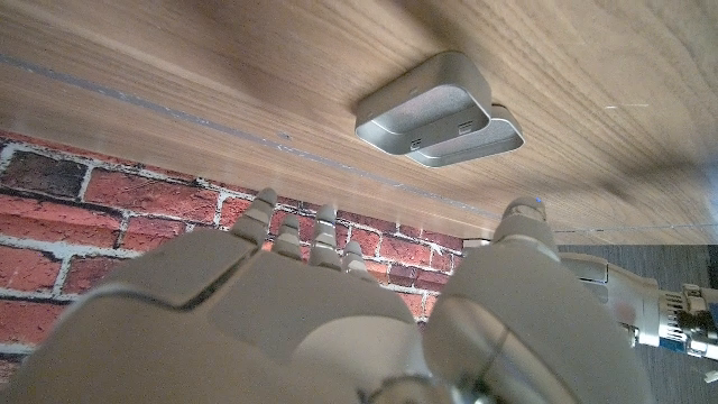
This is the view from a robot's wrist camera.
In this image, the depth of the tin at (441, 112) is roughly 8 in.
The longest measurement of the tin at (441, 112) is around 4 in.
